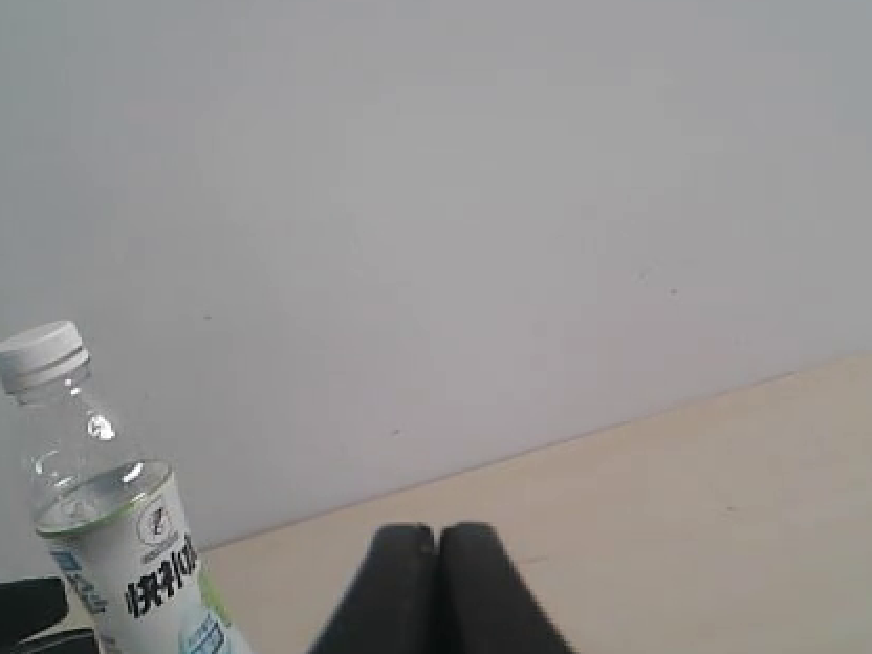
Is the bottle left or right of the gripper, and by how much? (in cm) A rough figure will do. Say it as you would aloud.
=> left by thirteen centimetres
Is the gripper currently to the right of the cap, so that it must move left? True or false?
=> true
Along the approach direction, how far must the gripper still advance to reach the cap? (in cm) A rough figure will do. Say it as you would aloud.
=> thirty-one centimetres
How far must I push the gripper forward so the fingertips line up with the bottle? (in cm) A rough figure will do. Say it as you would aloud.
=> thirty centimetres
